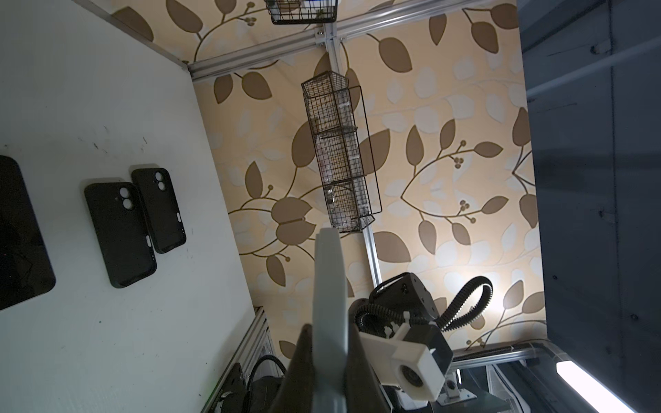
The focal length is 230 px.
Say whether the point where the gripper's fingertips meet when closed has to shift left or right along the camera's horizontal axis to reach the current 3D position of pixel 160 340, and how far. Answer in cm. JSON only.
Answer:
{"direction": "left", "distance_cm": 29.1}

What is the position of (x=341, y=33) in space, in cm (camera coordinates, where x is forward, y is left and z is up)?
(64.7, -3.3, 45.4)

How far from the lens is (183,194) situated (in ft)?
1.704

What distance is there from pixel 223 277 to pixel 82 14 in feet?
1.757

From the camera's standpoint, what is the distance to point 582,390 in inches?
23.13

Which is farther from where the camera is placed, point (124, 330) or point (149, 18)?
point (149, 18)

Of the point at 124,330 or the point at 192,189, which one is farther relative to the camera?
the point at 192,189

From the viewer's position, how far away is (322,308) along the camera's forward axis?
7.2 cm

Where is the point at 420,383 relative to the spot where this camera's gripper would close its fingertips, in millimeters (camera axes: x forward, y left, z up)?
(92, -74, -82)

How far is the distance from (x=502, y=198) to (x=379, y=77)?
508 mm

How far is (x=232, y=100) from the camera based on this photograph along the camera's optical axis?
2.342 feet

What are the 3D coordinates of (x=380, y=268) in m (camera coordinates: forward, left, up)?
(0.758, -0.168, -0.190)

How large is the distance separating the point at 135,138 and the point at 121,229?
0.167 m

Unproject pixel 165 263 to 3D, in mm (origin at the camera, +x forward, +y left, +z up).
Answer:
(437, 312, -100)

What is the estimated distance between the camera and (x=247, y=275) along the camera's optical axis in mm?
792

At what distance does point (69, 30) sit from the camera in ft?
1.141

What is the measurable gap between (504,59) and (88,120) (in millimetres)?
963

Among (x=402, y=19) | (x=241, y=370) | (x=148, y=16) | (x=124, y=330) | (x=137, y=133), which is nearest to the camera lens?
(x=124, y=330)

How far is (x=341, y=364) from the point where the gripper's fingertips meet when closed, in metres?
0.026

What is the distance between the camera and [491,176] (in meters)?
0.704

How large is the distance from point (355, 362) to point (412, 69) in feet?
2.522

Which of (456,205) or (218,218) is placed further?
(456,205)

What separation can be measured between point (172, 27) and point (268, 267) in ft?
2.121

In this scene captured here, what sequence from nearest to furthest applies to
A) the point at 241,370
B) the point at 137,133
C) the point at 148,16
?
the point at 137,133
the point at 148,16
the point at 241,370

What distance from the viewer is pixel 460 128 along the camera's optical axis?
689 millimetres

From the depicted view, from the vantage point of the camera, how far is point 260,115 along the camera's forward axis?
2.351 feet

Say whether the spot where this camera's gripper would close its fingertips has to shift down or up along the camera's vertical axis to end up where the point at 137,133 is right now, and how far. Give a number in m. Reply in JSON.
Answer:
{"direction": "up", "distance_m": 0.180}
